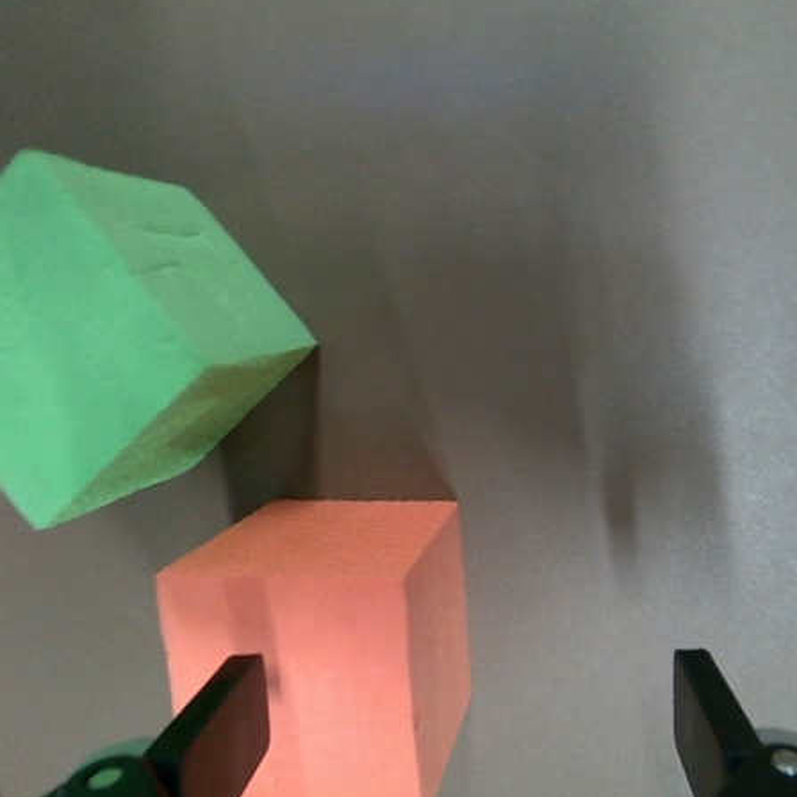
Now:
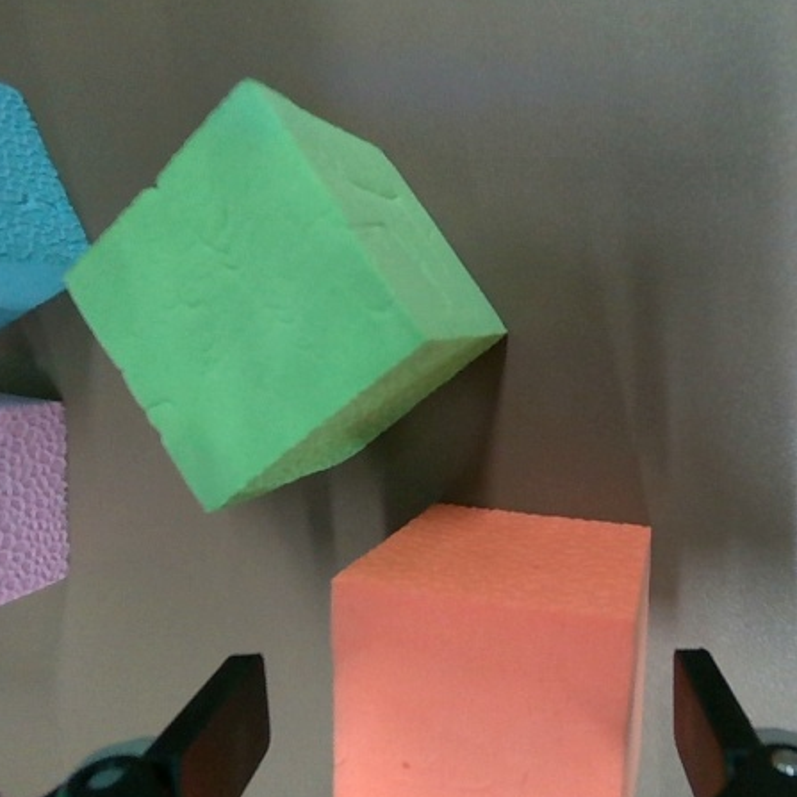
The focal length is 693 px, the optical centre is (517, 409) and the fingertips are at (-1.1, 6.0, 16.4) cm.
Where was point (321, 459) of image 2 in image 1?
[154, 471]
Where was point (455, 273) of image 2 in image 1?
[261, 297]
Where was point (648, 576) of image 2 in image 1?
[453, 544]
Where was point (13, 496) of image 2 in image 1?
out of view
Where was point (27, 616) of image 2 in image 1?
out of view
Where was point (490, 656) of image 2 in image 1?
[294, 623]
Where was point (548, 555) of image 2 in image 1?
[355, 534]
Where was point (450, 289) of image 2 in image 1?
[250, 313]
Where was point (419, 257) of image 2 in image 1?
[217, 288]
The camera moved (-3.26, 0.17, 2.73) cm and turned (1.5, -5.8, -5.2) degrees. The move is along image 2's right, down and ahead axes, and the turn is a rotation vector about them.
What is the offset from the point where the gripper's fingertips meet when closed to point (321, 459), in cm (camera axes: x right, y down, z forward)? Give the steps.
Same point in image 1: (154, 471)
Lens distortion: small
With the camera's turn undone = (154, 471) rotated by (-1.5, 5.8, 5.2) degrees = (234, 457)
Disparity in x = 234 - 321 = -87 px
Pixels from centre = 234 - 517 = -283 px
Depth = (focal length * move right - pixels from centre * move ahead) / disparity = (693 * (-3.26) - (-283) * 2.73) / (-87) = (-2259.18 - (-772.59)) / (-87) = -1486.59 / (-87) = 17.1 cm
Right of the camera = (x - centre x) * depth / focal length = (321 - 517) * 17.1 / 693 = -4.8 cm
Down from the camera = (y - centre y) * depth / focal length = (459 - 409) * 17.1 / 693 = 1.2 cm
From the fingertips = (right, down, depth) - fingertips = (-4.8, 1.2, 17.1) - (-1.1, 6.0, 16.4) = (-3.7, -4.8, 0.7) cm
Between the fingers? no
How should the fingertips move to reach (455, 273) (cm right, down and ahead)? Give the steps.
Same point in image 1: (261, 297)
Lens distortion: small
With the camera's turn undone = (261, 297) rotated by (-1.5, 5.8, 5.2) degrees = (349, 300)
Disparity in x = 349 - 455 = -106 px
Pixels from centre = 349 - 517 = -168 px
Depth = (focal length * move right - pixels from centre * move ahead) / disparity = (693 * (-3.26) - (-168) * 2.73) / (-106) = (-2259.18 - (-458.64)) / (-106) = -1800.54 / (-106) = 17.0 cm
Right of the camera = (x - centre x) * depth / focal length = (455 - 517) * 17.0 / 693 = -1.5 cm
Down from the camera = (y - centre y) * depth / focal length = (273 - 409) * 17.0 / 693 = -3.3 cm
From the fingertips = (right, down, depth) - fingertips = (-1.5, -3.3, 17.0) - (-1.1, 6.0, 16.4) = (-0.4, -9.3, 0.6) cm
Between the fingers? no
